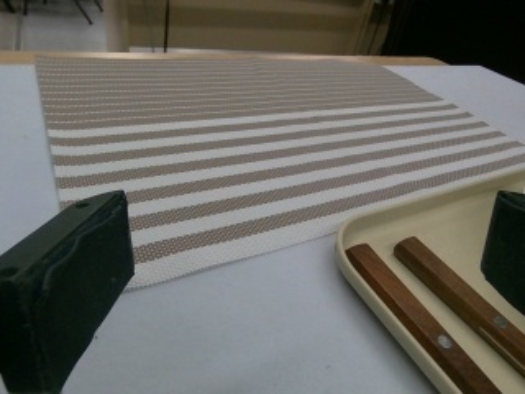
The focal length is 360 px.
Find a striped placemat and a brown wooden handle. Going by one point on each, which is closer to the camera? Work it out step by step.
Striped placemat: pixel (253, 148), depth: about 28.0 cm
Brown wooden handle: pixel (524, 355), depth: about 16.0 cm
Comparison: 16.0 < 28.0
Closer to the camera: brown wooden handle
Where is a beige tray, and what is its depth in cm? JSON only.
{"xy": [447, 217], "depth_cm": 24.8}
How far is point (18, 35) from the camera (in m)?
2.19
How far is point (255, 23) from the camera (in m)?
1.58
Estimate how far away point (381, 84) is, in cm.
47.0
